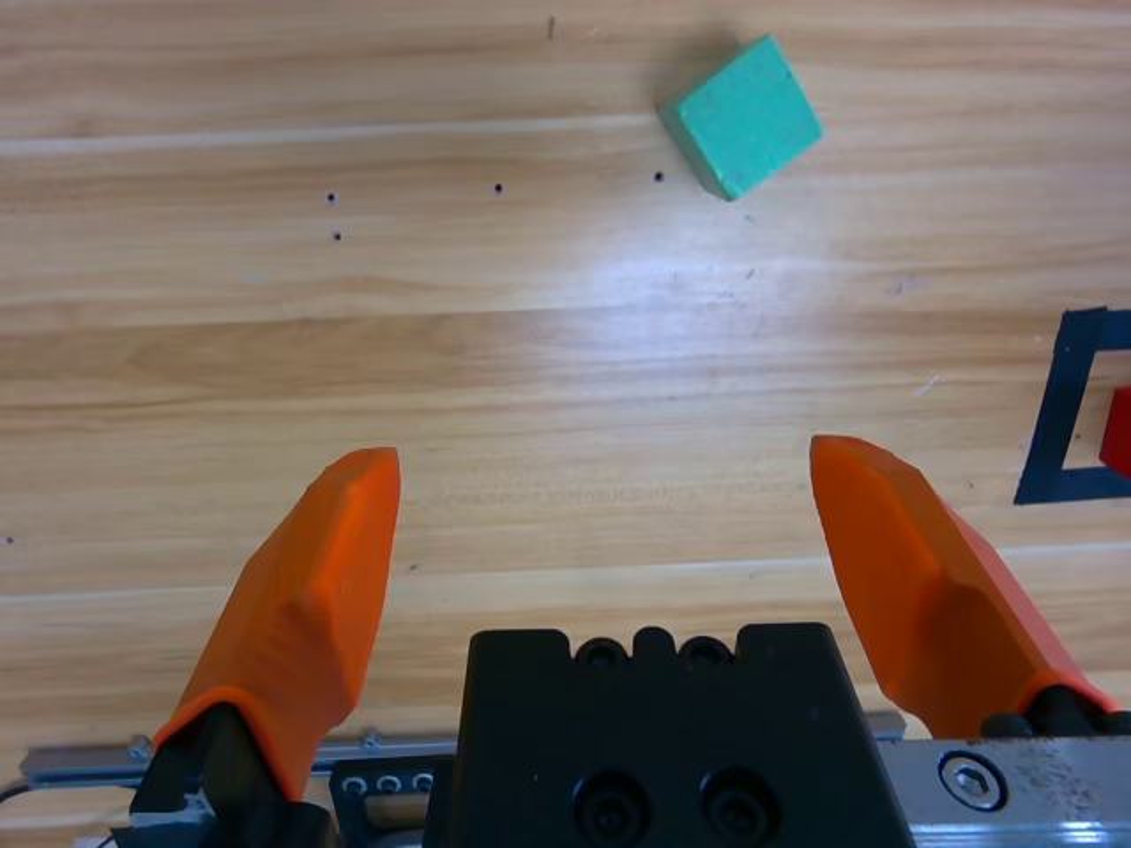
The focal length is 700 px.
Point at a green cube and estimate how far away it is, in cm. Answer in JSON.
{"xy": [744, 122], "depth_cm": 24.3}
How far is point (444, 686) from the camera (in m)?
0.396
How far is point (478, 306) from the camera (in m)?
0.308
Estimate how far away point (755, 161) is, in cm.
24.8
